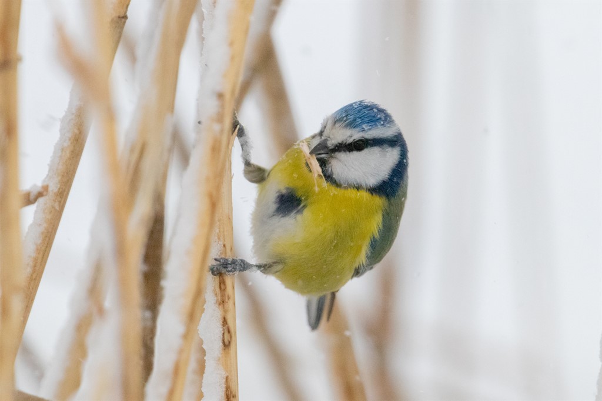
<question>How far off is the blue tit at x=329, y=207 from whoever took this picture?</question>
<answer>The blue tit at x=329, y=207 sits about 28.1 cm away.</answer>
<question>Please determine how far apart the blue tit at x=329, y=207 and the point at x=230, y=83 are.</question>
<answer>They're about 10.4 cm apart.</answer>
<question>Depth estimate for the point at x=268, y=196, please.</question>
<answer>Approximately 28.9 cm.</answer>
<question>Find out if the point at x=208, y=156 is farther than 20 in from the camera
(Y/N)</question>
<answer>N</answer>
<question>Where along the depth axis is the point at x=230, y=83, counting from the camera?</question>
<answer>It's 18.4 cm away.</answer>
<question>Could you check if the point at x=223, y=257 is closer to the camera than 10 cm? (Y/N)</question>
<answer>N</answer>
